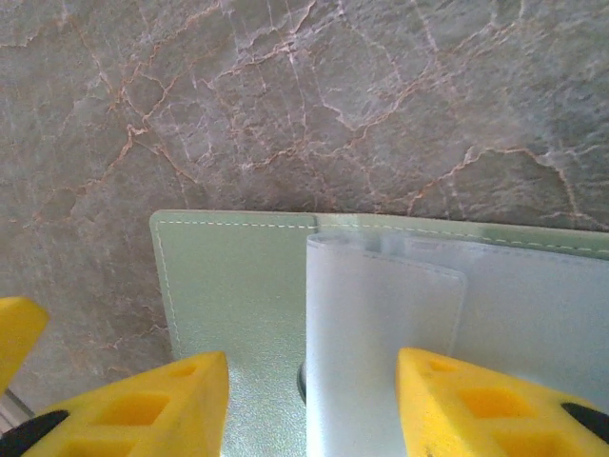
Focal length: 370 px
For a person facing the camera, which one is on their left, the wallet seen at (238, 276) or the pale card seen at (381, 323)?
=> the pale card
Does a tool sliding straight from the pale card seen at (381, 323) to the wallet seen at (238, 276) move toward the image's right edge?
=> no
